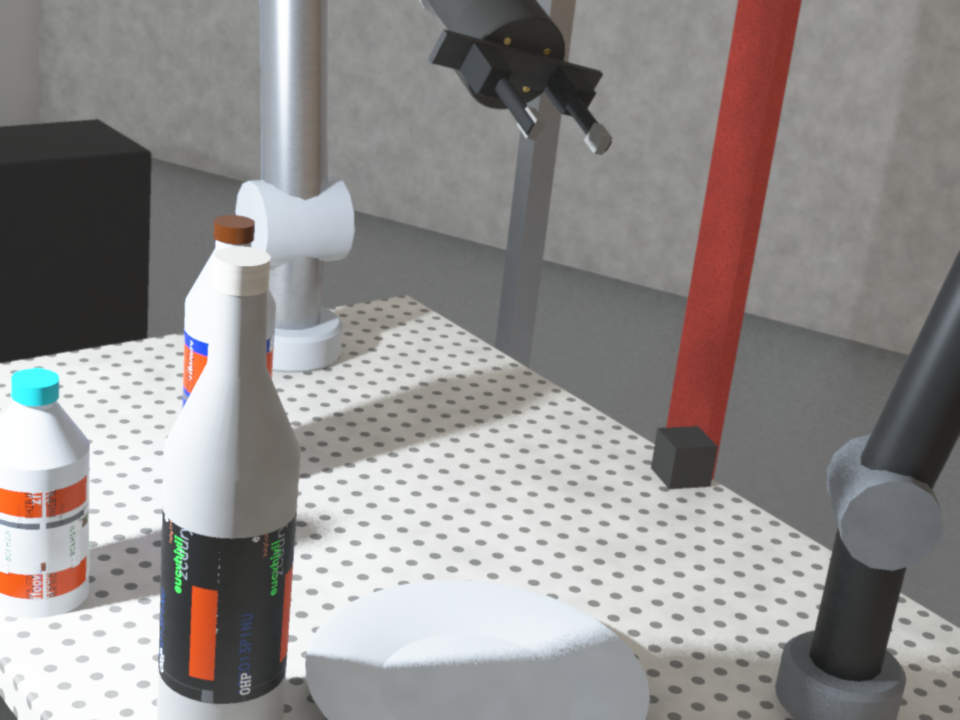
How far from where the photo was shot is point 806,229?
420.6cm

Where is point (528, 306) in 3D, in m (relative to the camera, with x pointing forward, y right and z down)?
(2.646, 0.082, -0.091)

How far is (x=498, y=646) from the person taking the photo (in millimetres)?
1047

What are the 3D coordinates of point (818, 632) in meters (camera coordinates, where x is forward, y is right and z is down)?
(1.005, 0.219, 0.176)

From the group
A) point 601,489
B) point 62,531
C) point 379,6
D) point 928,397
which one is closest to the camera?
point 928,397

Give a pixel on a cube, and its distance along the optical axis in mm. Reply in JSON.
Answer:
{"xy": [684, 457], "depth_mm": 1284}

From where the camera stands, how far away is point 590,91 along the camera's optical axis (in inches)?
41.60

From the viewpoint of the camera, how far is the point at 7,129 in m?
3.087

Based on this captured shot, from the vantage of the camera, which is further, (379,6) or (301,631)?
(379,6)

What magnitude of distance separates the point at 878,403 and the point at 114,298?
1.887 m

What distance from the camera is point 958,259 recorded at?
0.907 m

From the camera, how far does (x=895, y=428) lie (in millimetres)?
936

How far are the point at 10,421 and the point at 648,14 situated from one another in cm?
345.0

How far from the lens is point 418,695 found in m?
0.986

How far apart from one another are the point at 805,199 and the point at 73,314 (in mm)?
2033

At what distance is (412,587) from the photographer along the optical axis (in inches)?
42.49

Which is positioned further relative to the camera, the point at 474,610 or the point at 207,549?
the point at 474,610

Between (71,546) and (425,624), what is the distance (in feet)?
0.788
